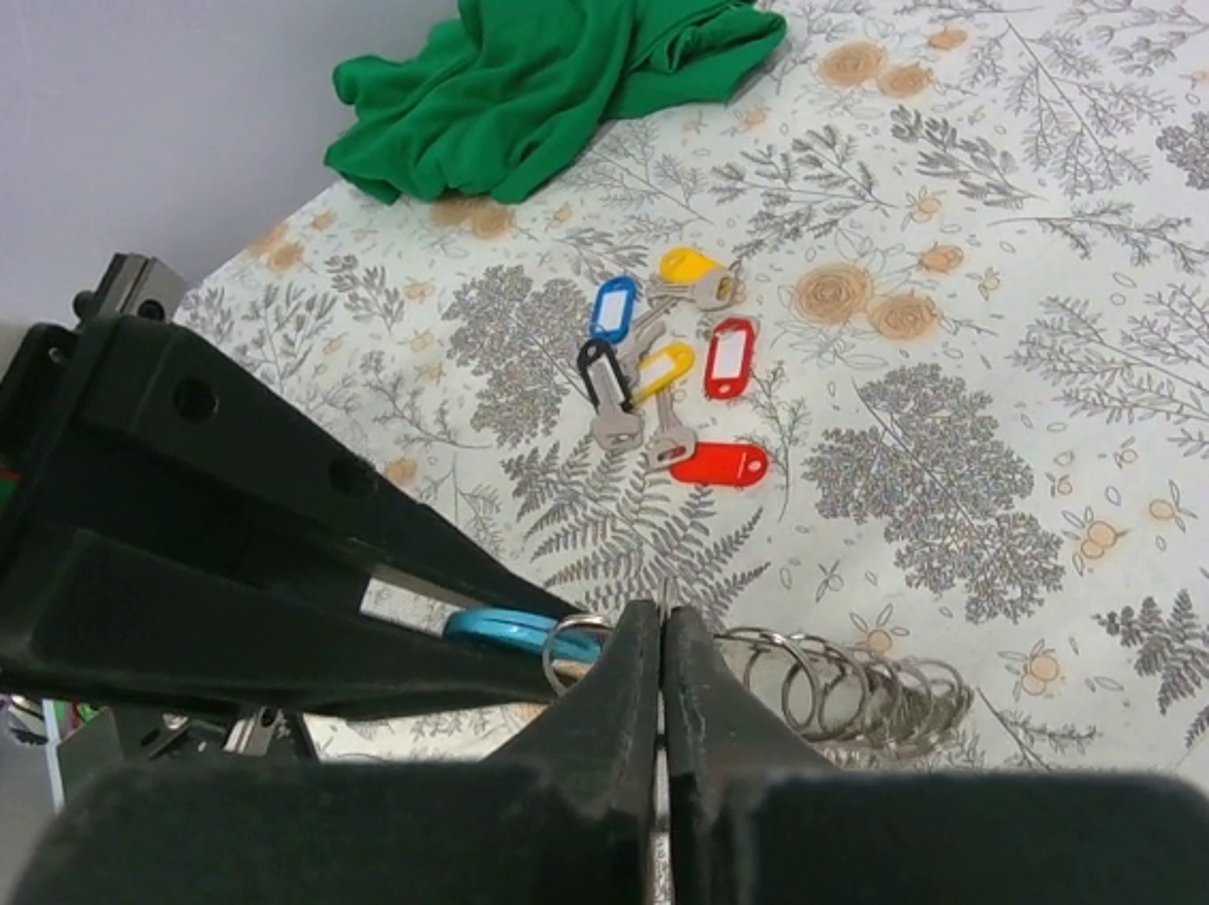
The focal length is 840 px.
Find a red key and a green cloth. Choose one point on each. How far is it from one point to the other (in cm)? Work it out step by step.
Red key: pixel (727, 464), depth ~ 39.1 cm
Green cloth: pixel (513, 84), depth ~ 51.9 cm
Gap in the image plane ~ 27.7 cm
Depth gap = 51.9 - 39.1 = 12.8 cm
Straight-line distance = sqrt(gap in the image plane**2 + depth gap**2) = sqrt(27.7**2 + 12.8**2) = 30.5 cm
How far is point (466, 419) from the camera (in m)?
0.461
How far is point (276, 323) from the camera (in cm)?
56.0
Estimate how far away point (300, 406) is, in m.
0.510
